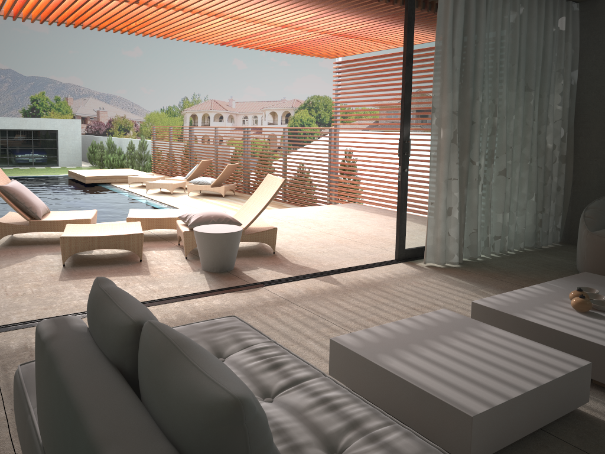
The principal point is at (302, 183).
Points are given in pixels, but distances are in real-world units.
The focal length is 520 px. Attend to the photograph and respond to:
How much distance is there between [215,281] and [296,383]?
9.28ft

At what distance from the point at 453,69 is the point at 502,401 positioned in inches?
146

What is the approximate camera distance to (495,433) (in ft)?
6.89

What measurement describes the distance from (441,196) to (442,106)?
2.91 feet

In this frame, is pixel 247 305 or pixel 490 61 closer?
pixel 247 305

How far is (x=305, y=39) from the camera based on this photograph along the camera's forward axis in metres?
8.20

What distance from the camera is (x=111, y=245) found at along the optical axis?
17.0ft

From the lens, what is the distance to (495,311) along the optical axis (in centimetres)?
325

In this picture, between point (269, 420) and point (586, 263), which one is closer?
point (269, 420)

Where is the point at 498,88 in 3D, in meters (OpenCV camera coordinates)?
(2.07, -0.99, 5.50)

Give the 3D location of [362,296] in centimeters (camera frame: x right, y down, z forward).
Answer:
(49, 92, 425)

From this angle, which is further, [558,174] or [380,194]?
[380,194]

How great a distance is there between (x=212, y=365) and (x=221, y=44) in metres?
8.41

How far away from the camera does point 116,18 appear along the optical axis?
22.8 feet

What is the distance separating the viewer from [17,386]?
1.98 metres

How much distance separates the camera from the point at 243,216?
6.02 m

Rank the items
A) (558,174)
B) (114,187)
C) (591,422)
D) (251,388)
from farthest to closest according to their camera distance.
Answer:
1. (114,187)
2. (558,174)
3. (591,422)
4. (251,388)

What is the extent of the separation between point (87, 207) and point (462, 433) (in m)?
10.2

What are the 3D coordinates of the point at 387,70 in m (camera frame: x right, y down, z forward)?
(1.49, -1.96, 9.11)

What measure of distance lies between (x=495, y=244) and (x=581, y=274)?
1.65 meters

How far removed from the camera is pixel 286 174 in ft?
39.7

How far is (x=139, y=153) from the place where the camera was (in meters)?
23.3

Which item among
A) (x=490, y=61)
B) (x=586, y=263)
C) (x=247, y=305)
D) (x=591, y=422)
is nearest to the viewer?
(x=591, y=422)
